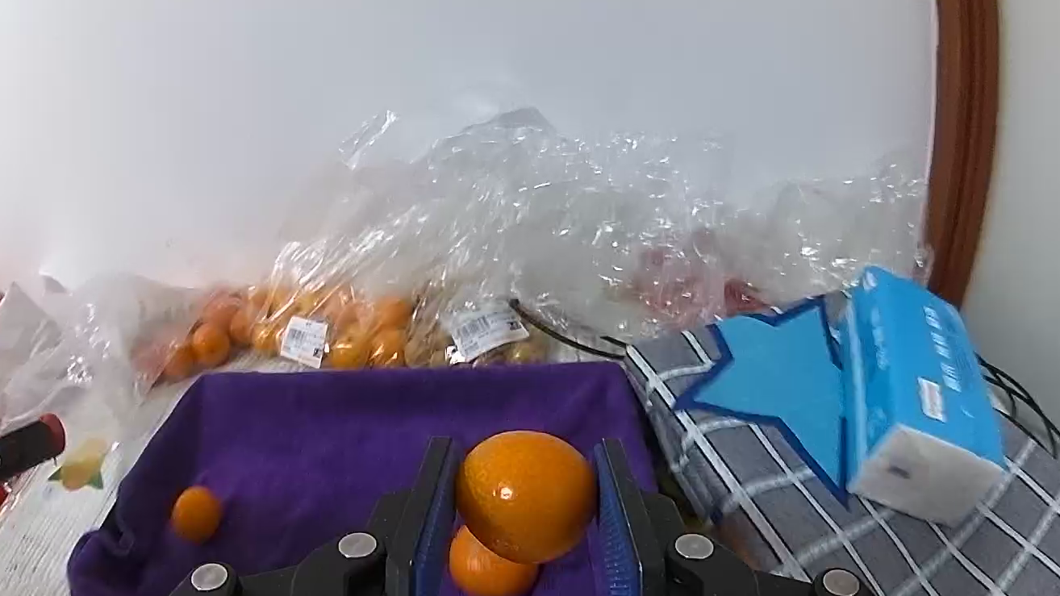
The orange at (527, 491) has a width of 3.1 centimeters.
